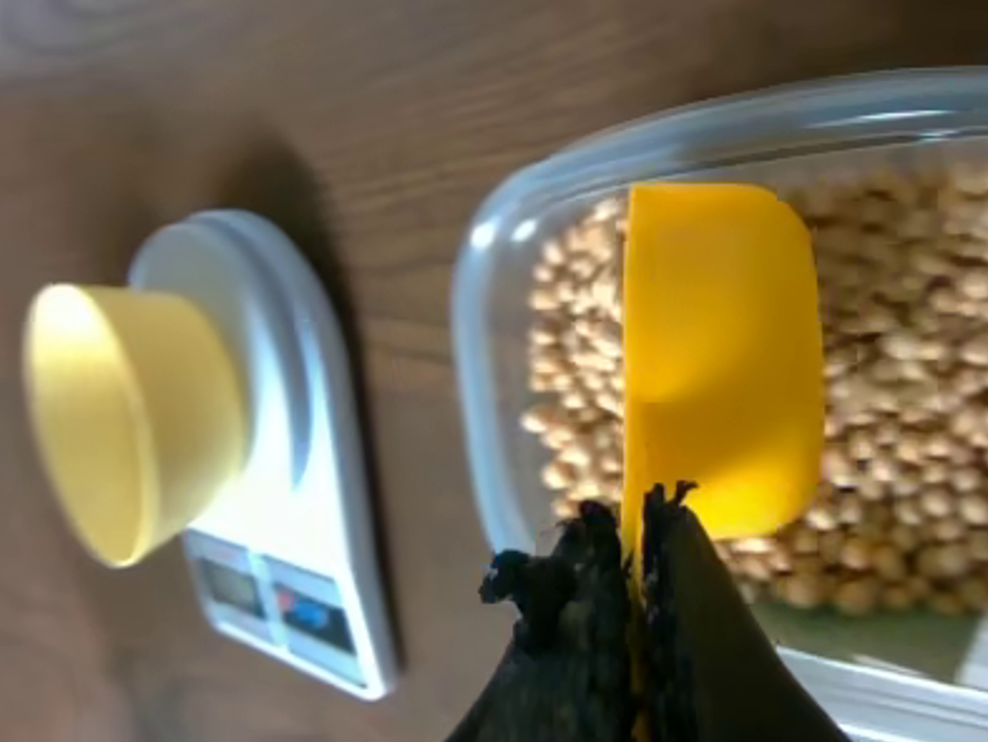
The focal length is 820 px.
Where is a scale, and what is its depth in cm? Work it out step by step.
Pixel: (277, 542)
Edges: (216, 212), (312, 675)
Span in pixels = √((312 − 216)² + (675 − 212)²) = 473 px
True span ≈ 22.3 cm
Distance = focal length × true span / span in pixels = 820 × 22.3 / 473 = 38.7 cm
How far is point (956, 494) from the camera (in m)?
0.163
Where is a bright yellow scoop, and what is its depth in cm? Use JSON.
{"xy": [720, 277], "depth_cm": 11.9}
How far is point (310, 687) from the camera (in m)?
0.418
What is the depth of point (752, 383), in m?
0.115
